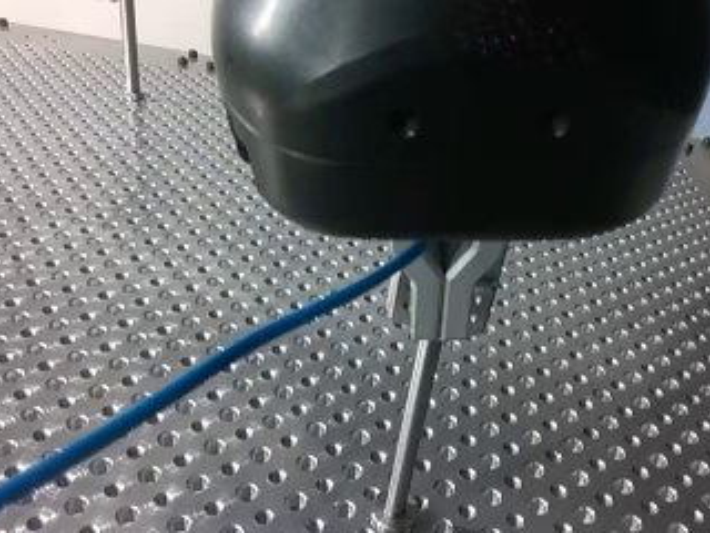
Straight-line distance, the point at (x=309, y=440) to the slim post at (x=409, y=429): 0.076 m.
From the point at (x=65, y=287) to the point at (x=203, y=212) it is 0.113 m.
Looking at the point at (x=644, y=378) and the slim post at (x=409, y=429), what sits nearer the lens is the slim post at (x=409, y=429).
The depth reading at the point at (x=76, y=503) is 0.264 m.
